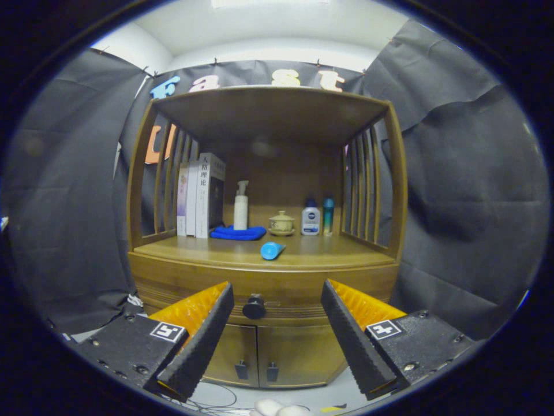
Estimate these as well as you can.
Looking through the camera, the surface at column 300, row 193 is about 63.4cm away.
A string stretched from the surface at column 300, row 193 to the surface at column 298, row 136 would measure 22.3cm.
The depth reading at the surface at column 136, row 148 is 28.5cm.
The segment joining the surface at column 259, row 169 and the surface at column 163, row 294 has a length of 52.3cm.
